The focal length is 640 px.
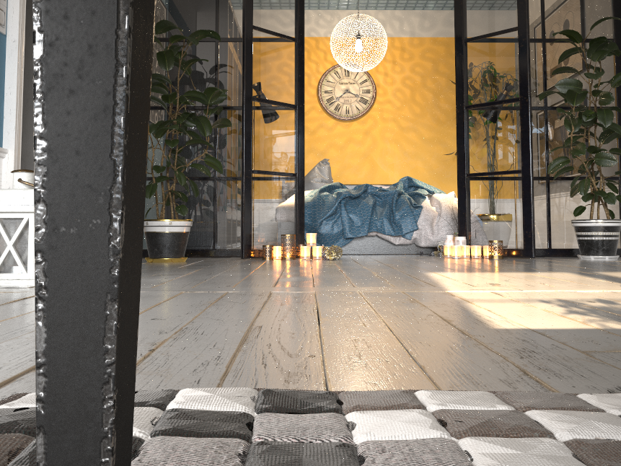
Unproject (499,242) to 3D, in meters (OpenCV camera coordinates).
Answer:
(1.40, 0.06, 4.74)

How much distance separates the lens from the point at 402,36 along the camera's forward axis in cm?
782

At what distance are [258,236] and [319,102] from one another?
3.46 m

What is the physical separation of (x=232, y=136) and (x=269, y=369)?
4273mm

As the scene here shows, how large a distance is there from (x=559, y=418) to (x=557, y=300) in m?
1.45

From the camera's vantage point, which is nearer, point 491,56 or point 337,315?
point 337,315

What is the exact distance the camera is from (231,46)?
203 inches

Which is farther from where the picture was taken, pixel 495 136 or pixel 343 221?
pixel 343 221

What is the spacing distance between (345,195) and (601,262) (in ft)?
7.03

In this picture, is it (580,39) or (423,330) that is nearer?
(423,330)

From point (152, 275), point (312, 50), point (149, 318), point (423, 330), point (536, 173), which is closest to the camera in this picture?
point (423, 330)

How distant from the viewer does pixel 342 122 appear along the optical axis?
7.83 m

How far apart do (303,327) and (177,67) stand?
413cm

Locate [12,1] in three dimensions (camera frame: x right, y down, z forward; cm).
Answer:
(-140, -109, 293)

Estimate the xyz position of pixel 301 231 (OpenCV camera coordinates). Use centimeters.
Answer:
(-7, -2, 514)

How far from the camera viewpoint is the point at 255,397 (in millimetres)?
797

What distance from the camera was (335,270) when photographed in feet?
11.7

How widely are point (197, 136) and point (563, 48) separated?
3089 mm

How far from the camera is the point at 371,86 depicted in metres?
7.79

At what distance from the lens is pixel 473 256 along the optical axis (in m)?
4.88

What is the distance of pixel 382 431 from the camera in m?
0.66

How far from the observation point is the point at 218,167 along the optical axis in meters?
4.66

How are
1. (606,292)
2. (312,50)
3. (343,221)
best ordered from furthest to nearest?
(312,50) > (343,221) > (606,292)
